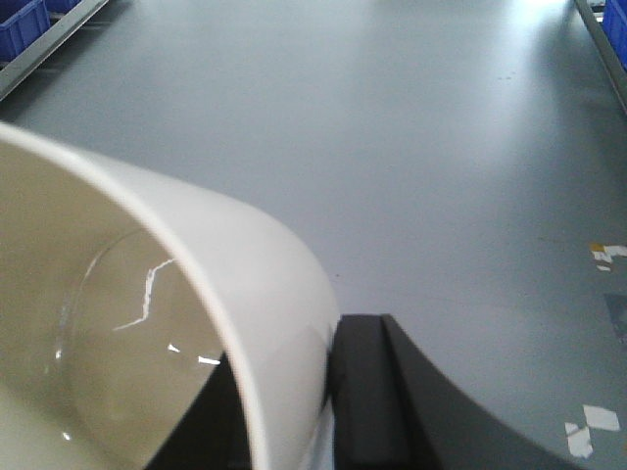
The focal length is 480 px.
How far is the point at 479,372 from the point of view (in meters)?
1.133

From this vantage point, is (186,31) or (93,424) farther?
(186,31)

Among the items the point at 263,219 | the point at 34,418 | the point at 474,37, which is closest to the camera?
the point at 263,219

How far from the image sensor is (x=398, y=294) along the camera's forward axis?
1.298 metres

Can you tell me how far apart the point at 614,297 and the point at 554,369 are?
0.286 m

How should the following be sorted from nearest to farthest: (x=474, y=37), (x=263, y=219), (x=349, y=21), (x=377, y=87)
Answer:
(x=263, y=219) < (x=377, y=87) < (x=474, y=37) < (x=349, y=21)

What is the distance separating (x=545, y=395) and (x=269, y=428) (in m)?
1.203

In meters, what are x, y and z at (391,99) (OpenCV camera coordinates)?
(0.327, -0.472, 1.946)

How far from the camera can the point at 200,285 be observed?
0.071 m

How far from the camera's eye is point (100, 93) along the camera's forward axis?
2.165 metres

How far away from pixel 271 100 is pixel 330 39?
0.573 meters

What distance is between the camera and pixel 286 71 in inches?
85.48

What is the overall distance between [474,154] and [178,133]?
110.5 cm

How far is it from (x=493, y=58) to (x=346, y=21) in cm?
77.9

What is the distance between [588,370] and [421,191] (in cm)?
68.2

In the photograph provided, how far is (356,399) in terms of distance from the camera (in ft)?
0.298

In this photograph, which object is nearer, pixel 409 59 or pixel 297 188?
pixel 297 188

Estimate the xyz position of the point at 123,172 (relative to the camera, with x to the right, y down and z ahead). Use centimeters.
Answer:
(-3.4, -0.8, 8.8)

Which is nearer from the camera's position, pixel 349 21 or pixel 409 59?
pixel 409 59

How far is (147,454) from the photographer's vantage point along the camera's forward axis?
0.489ft

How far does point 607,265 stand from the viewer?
1312mm

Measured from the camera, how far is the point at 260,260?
0.311 ft

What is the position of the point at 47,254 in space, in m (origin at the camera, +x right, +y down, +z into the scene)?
(-0.078, 0.011, 0.146)
